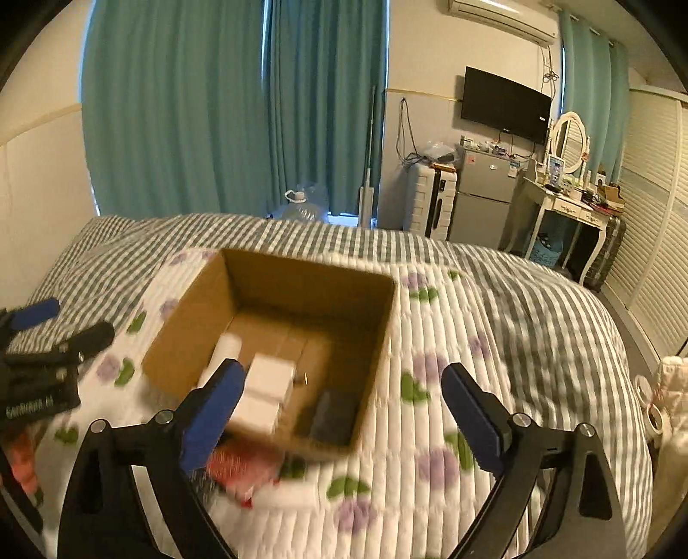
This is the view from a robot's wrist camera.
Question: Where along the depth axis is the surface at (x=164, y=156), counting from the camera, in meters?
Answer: 0.931 meters

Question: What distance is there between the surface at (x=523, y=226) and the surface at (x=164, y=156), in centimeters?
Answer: 241.1 centimeters

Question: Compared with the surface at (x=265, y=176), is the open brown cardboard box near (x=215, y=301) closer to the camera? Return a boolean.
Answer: true

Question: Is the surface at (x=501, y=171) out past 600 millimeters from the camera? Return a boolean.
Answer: true

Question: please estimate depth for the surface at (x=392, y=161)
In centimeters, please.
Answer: 185.2 centimeters

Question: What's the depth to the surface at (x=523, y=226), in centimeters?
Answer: 171.4 centimeters

